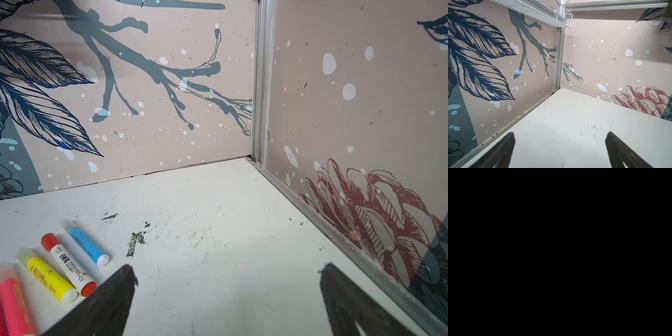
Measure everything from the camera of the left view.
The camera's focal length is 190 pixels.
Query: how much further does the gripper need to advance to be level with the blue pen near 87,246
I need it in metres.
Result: 0.133m
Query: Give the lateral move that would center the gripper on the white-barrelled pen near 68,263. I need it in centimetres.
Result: left 20.5cm
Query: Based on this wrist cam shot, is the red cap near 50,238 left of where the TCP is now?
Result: yes
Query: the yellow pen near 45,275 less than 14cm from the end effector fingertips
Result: no
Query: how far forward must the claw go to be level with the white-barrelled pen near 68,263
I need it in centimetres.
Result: 10.5cm
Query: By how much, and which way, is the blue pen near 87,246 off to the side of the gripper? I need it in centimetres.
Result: left 20.0cm
